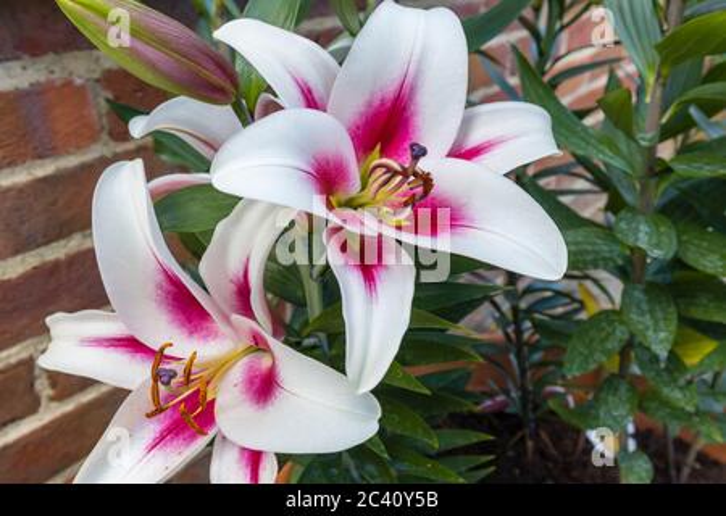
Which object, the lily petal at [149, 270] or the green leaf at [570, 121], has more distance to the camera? Of the lily petal at [149, 270] and the green leaf at [570, 121], the one farther from the camera is the green leaf.
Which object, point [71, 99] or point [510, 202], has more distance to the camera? Of point [71, 99] and point [510, 202], the one farther from the camera is point [71, 99].
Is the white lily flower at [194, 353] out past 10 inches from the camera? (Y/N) Y
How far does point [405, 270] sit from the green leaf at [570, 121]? The actual distance between the green leaf at [570, 121] and point [405, 270] is close to 9.1 inches.
